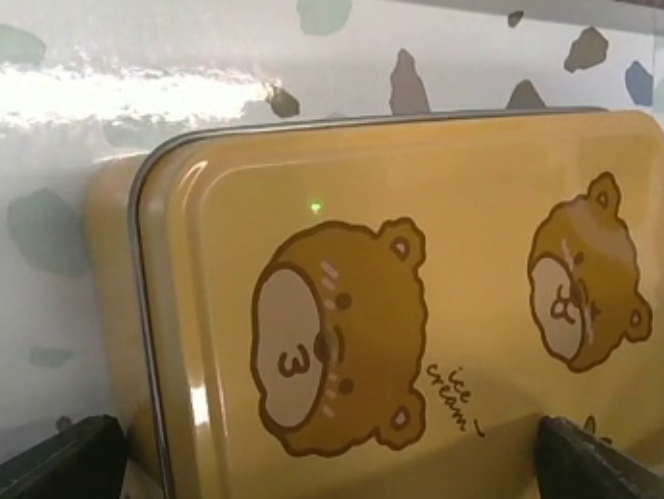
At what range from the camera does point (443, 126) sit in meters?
0.129

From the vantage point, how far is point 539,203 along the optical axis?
0.141 metres

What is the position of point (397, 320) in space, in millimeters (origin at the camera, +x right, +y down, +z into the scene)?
(11, 12, 124)

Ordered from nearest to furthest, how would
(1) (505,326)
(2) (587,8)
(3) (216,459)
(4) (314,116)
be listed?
(3) (216,459)
(1) (505,326)
(4) (314,116)
(2) (587,8)

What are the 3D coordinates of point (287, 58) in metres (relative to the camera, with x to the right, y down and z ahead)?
(-0.010, -0.042, 0.171)

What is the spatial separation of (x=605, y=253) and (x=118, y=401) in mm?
103

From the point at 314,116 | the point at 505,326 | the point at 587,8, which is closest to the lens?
the point at 505,326

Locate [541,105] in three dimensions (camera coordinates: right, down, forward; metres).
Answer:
(0.059, -0.040, 0.212)

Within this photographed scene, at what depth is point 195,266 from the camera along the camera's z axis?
105 mm

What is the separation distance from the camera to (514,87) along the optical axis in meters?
0.206

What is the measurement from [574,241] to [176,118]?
85mm

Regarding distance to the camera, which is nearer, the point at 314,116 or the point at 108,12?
the point at 108,12

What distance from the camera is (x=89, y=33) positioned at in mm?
149

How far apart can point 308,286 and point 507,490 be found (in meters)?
0.060

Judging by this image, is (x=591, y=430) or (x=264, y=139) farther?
(x=591, y=430)

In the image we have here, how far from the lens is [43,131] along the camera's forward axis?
14.6cm

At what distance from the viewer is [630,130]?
15.4 centimetres

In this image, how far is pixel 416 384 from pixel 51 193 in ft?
0.257

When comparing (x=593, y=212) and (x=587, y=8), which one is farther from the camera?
(x=587, y=8)

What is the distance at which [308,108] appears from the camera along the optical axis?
174 millimetres

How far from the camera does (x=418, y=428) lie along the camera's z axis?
128mm

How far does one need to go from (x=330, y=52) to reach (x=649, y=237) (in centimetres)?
8.3

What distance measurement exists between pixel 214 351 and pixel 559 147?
3.07 inches
